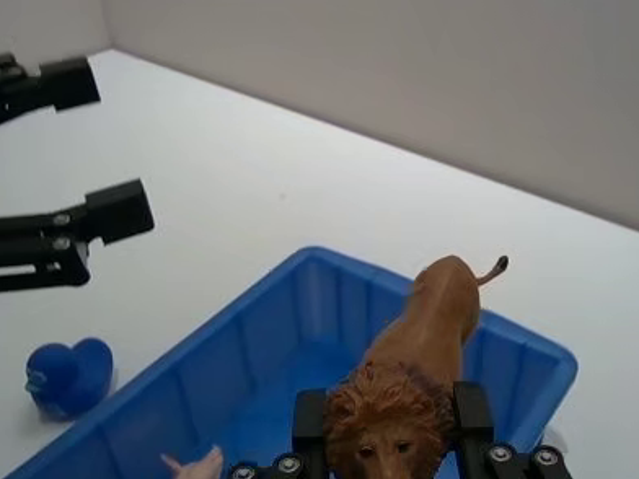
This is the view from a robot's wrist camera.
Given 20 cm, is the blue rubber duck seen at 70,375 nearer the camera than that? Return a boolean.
false
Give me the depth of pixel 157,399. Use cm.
32.4 cm
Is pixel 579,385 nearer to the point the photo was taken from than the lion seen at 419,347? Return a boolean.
false
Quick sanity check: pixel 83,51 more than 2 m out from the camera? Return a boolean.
false
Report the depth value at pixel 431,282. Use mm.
202 mm
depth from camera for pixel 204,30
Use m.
0.777 m
